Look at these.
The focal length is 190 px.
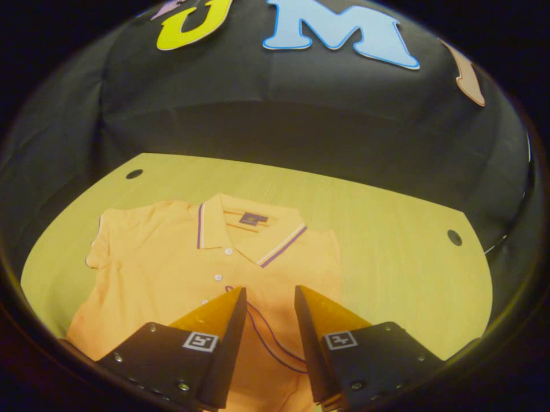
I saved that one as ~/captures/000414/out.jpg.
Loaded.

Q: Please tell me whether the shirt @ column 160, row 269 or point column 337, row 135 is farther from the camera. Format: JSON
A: {"result": "point column 337, row 135"}
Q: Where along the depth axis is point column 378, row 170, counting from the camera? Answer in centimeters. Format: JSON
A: {"result_cm": 38}
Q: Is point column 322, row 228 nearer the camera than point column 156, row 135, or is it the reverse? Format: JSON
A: {"result": "point column 322, row 228"}
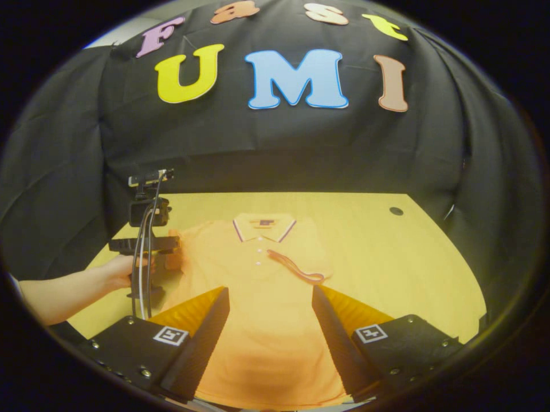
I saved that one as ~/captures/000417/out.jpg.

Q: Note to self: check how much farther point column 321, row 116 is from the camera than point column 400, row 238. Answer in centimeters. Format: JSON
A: {"result_cm": 13}
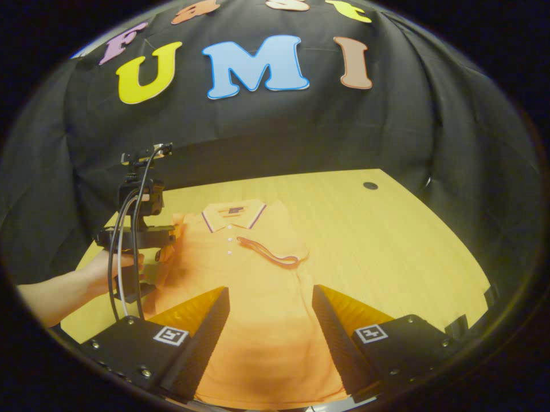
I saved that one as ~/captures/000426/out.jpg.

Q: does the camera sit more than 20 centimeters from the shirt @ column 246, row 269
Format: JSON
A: {"result": true}
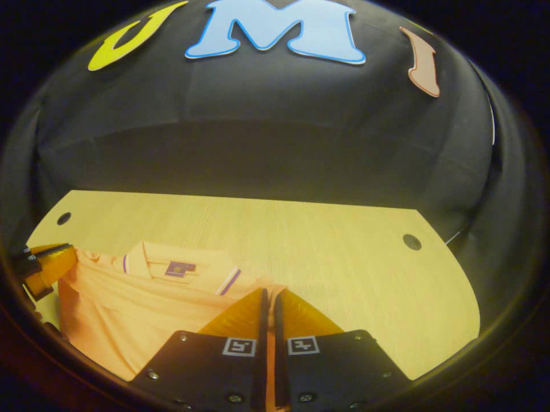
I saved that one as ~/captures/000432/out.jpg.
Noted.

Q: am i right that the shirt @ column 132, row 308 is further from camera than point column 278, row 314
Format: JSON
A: {"result": true}
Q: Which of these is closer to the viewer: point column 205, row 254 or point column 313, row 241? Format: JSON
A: {"result": "point column 205, row 254"}
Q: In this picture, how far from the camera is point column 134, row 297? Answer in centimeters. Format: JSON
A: {"result_cm": 15}
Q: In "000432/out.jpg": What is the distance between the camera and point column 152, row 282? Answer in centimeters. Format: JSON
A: {"result_cm": 17}
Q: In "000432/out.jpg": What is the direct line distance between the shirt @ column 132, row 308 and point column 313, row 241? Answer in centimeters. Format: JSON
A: {"result_cm": 30}
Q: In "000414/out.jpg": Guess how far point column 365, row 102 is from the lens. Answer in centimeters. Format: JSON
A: {"result_cm": 30}
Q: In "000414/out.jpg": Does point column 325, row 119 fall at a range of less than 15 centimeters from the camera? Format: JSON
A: {"result": false}
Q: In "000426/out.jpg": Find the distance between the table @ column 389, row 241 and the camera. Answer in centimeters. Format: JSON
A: {"result_cm": 36}
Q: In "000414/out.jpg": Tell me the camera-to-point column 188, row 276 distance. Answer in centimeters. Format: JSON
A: {"result_cm": 19}
